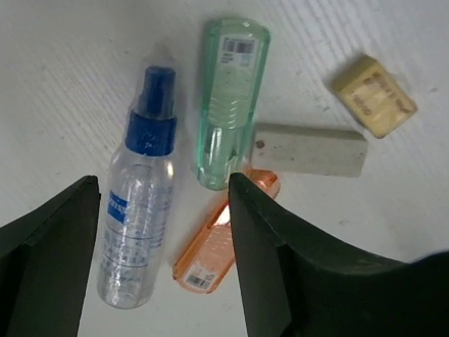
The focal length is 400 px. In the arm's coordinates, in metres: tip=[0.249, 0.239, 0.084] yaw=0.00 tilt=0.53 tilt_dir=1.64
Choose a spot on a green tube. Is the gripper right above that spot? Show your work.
Green tube: pixel (238, 41)
Spot straight below the gripper: (169, 144)
Offset right in the image ≈ 0.030 m
Offset up in the image ≈ 0.045 m
Image right, in the arm's axes = (cos(yaw), sin(yaw)) = (cos(0.00), sin(0.00)) = (1.000, 0.000)
Image up, in the arm's axes = (-sin(yaw), cos(yaw)) = (0.000, 1.000)
Move = offset right × image right + offset up × image up = 0.030 × (1.000, 0.000) + 0.045 × (0.000, 1.000) = (0.030, 0.045) m
Target = tip + move = (0.249, 0.239) + (0.030, 0.045) = (0.279, 0.284) m
Distance to move = √(0.030² + 0.045²) = 0.054 m
Lined up (within 0.02 m)? 0.054 ≥ 0.02, so no
